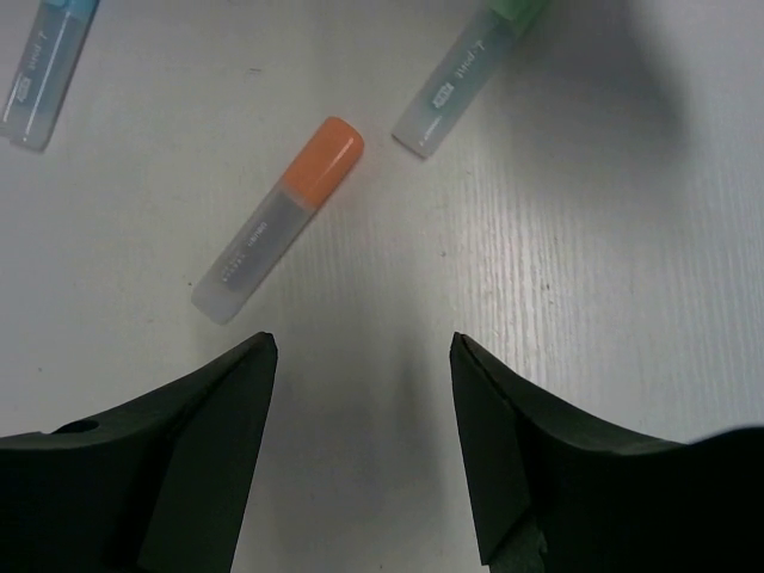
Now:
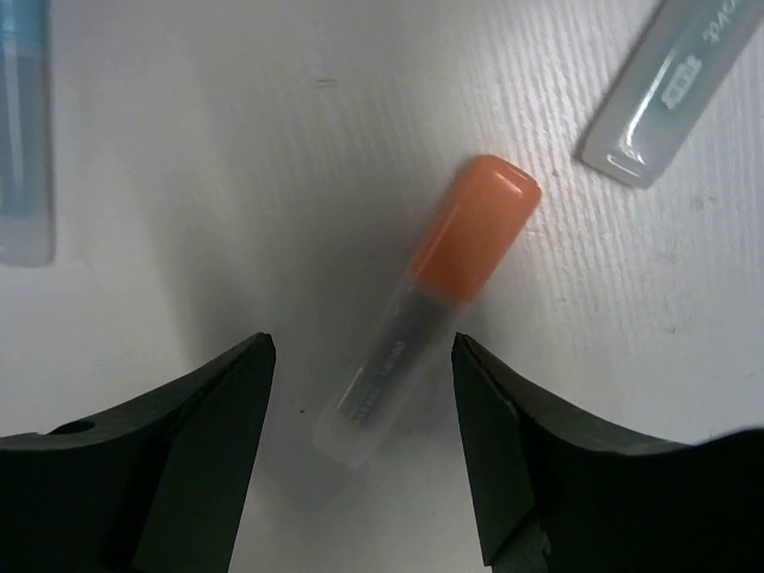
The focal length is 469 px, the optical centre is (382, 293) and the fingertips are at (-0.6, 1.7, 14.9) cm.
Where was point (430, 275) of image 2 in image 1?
[293, 183]
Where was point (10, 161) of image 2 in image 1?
[44, 72]
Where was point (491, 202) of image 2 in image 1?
[334, 143]
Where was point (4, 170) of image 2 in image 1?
[35, 75]
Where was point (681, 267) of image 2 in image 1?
[450, 214]
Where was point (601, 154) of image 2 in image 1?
[405, 133]
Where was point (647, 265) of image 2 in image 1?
[430, 210]
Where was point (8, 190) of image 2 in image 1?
[34, 90]
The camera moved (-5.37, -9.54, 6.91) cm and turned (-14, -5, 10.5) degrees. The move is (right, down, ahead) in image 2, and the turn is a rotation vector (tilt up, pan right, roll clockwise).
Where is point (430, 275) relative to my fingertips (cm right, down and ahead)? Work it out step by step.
In image 1: (293, 183)
Lens distortion: small
Without the rotation = (293, 183) rotated by (14, 5, -10.5) degrees = (298, 72)
Shift in y = 72 − 275 = -203 px
Pixels from centre = 72 − 293 = -221 px
Depth = (focal length × move down − pixels from centre × move ahead) ÷ shift = (469 × (-9.54) − (-221) × 6.91) ÷ (-203) = (-4474.26 − (-1527.11)) ÷ (-203) = -2947.15 ÷ (-203) = 14.5 cm
Right of the camera = (x − centre x) × depth ÷ focal length = (430 − 382) × 14.5 ÷ 469 = 1.5 cm
Down from the camera = (y − centre y) × depth ÷ focal length = (275 − 293) × 14.5 ÷ 469 = -0.6 cm
Offset = (right, down, depth) − fingertips = (1.5, -0.6, 14.5) − (-0.6, 1.7, 14.9) = (2.1, -2.3, -0.4) cm
Between the fingers? maybe
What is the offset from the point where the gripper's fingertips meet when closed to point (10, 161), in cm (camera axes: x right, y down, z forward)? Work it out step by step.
In image 1: (44, 72)
Lens distortion: small
Without the rotation = (44, 72) rotated by (14, 5, -10.5) degrees = (15, 4)
Shift in y = 4 − 161 = -157 px
Pixels from centre = 4 − 293 = -289 px
Depth = (focal length × move down − pixels from centre × move ahead) ÷ shift = (469 × (-9.54) − (-289) × 6.91) ÷ (-157) = (-4474.26 − (-1996.99)) ÷ (-157) = -2477.27 ÷ (-157) = 15.8 cm
Right of the camera ≈ -12.7 cm
Down from the camera ≈ -4.5 cm
Offset = (right, down, depth) − fingertips = (-12.7, -4.5, 15.8) − (-0.6, 1.7, 14.9) = (-12.1, -6.2, 0.9) cm
Between the fingers? no
